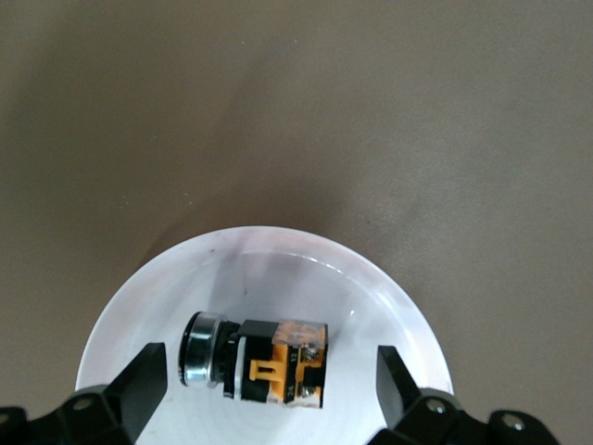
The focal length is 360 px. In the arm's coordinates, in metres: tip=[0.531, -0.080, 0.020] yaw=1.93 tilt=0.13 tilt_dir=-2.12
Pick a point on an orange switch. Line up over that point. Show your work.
Orange switch: pixel (270, 362)
Where the gripper would land: (275, 354)
Offset right in the image: about -0.001 m
Offset up in the image: about 0.000 m
Image right, in the arm's axes = (cos(yaw), sin(yaw)) = (cos(1.93), sin(1.93)) = (-0.352, 0.936)
Image up, in the arm's axes = (-sin(yaw), cos(yaw)) = (-0.936, -0.352)
Move = offset right * image right + offset up * image up = -0.001 * (-0.352, 0.936) + 0.000 * (-0.936, -0.352) = (0.000, -0.001) m
Target = tip + move = (0.531, -0.080) + (0.000, -0.001) = (0.531, -0.081) m
Length of the move = sqrt(0.000^2 + (-0.001)^2) = 0.001 m
Lined up before moving (within 0.02 m)? 0.001 < 0.02, so yes
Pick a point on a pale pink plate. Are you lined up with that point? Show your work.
Pale pink plate: pixel (279, 264)
Where the gripper would land: (275, 354)
Offset right in the image: about 0.000 m
Offset up in the image: about 0.039 m
Image right, in the arm's axes = (cos(yaw), sin(yaw)) = (cos(1.93), sin(1.93)) = (-0.352, 0.936)
Image up, in the arm's axes = (-sin(yaw), cos(yaw)) = (-0.936, -0.352)
Move = offset right * image right + offset up * image up = 0.000 * (-0.352, 0.936) + 0.039 * (-0.936, -0.352) = (-0.037, -0.014) m
Target = tip + move = (0.531, -0.080) + (-0.037, -0.014) = (0.494, -0.094) m
Length of the move = sqrt((-0.037)^2 + (-0.014)^2) = 0.040 m
Lined up (within 0.02 m)? 0.040 >= 0.02, so no
